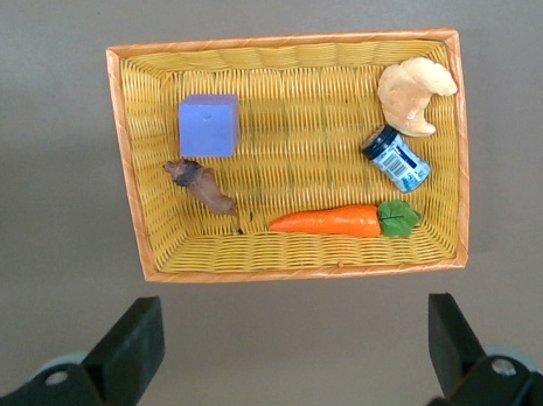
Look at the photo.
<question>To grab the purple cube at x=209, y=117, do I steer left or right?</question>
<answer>Left</answer>
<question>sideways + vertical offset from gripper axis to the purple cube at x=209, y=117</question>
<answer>Left 11.8 cm and up 4.2 cm</answer>
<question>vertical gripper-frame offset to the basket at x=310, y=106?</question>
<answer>Up 5.1 cm</answer>
